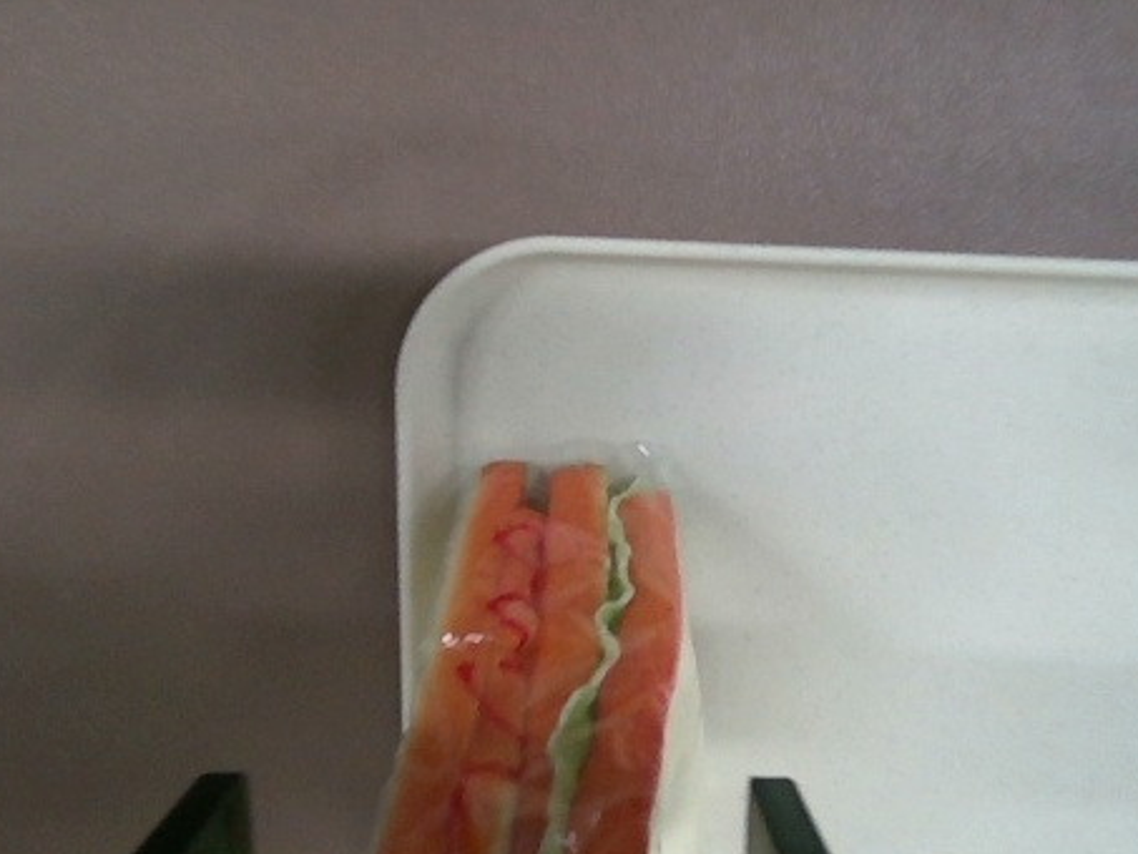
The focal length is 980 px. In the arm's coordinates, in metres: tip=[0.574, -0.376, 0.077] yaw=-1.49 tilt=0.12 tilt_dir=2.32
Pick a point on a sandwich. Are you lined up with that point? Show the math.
Sandwich: at (546, 727)
Spot straight below the gripper: (504, 802)
Gap right in the image ≈ 0.007 m
Gap up in the image ≈ 0.011 m
Image right, in the arm's axes = (cos(yaw), sin(yaw)) = (cos(-1.49), sin(-1.49)) = (0.081, -0.997)
Image up, in the arm's axes = (-sin(yaw), cos(yaw)) = (0.997, 0.081)
Move = gap right · image right + gap up · image up = 0.007 · (0.081, -0.997) + 0.011 · (0.997, 0.081) = (0.012, -0.006) m
Target = tip + move = (0.574, -0.376) + (0.012, -0.006) = (0.586, -0.382) m
Length of the move = √(0.012² + (-0.006)²) = 0.013 m
Lined up (within 0.02 m)? 0.013 < 0.02, so yes
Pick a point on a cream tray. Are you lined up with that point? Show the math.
Cream tray: at (1021, 528)
Spot straight below the gripper: (504, 802)
Gap right in the image ≈ 0.108 m
Gap up in the image ≈ 0.027 m
Image right, in the arm's axes = (cos(yaw), sin(yaw)) = (cos(-1.49), sin(-1.49)) = (0.081, -0.997)
Image up, in the arm's axes = (-sin(yaw), cos(yaw)) = (0.997, 0.081)
Move = gap right · image right + gap up · image up = 0.108 · (0.081, -0.997) + 0.027 · (0.997, 0.081) = (0.036, -0.105) m
Target = tip + move = (0.574, -0.376) + (0.036, -0.105) = (0.610, -0.481) m
Length of the move = √(0.036² + (-0.105)²) = 0.111 m
Lined up (within 0.02 m)? 0.111 ≥ 0.02, so no
